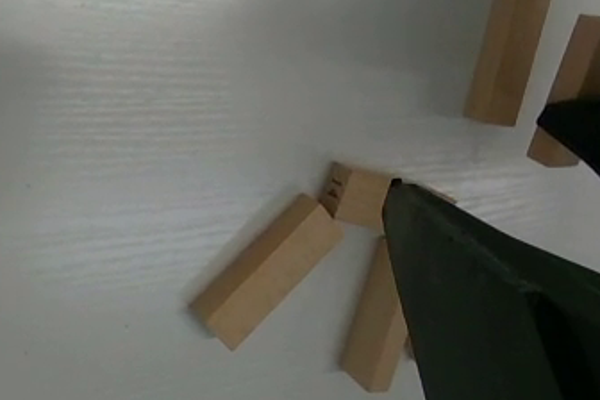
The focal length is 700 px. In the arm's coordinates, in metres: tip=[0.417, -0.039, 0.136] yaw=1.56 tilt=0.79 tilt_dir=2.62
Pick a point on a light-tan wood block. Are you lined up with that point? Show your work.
Light-tan wood block: at (597, 47)
Spot straight below the gripper: (39, 99)
Error right in the image ≈ 0.247 m
Error up in the image ≈ 0.011 m
Image right, in the arm's axes = (cos(yaw), sin(yaw)) = (cos(1.56), sin(1.56)) = (0.011, 1.000)
Image up, in the arm's axes = (-sin(yaw), cos(yaw)) = (-1.000, 0.011)
Move = error right × image right + error up × image up = 0.247 × (0.011, 1.000) + 0.011 × (-1.000, 0.011) = (-0.008, 0.247) m
New position = tip + move = (0.417, -0.039) + (-0.008, 0.247) = (0.409, 0.208) m
Distance to move = √((-0.008)² + 0.247²) = 0.247 m
Lined up (within 0.02 m)? 0.247 ≥ 0.02, so no
